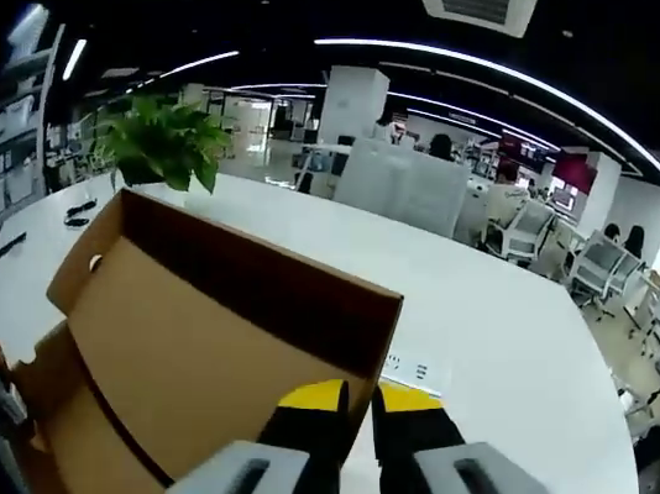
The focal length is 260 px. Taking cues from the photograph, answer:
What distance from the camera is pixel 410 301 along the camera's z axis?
0.461m

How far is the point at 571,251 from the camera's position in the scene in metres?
1.790

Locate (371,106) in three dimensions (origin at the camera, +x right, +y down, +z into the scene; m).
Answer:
(0.775, -2.822, 4.625)

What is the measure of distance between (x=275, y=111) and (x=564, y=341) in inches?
230.07

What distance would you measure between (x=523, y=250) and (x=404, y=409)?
2.584 meters

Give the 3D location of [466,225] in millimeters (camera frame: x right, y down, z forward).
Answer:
(1531, -265, 2647)

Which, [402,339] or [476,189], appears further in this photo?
[476,189]

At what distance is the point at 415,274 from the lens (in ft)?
1.818

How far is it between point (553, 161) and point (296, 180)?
11.367ft

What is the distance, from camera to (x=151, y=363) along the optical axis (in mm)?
130

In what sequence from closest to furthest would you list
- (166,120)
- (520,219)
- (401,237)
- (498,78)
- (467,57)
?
(166,120) → (401,237) → (520,219) → (467,57) → (498,78)

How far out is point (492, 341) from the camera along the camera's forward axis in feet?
1.241

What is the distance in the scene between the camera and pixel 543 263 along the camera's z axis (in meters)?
2.218

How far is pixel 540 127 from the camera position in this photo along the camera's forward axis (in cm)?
359.2

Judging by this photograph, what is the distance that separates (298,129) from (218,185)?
4.696 meters

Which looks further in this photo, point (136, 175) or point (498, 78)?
point (498, 78)

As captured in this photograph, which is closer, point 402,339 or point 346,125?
point 402,339

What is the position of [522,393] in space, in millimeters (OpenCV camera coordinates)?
(294, 222, 271)

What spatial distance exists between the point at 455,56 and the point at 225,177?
3474 millimetres

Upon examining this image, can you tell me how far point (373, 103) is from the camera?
4.590m

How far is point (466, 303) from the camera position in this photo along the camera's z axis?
0.480 meters

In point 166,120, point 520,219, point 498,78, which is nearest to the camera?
point 166,120

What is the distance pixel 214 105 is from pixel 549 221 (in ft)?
20.954
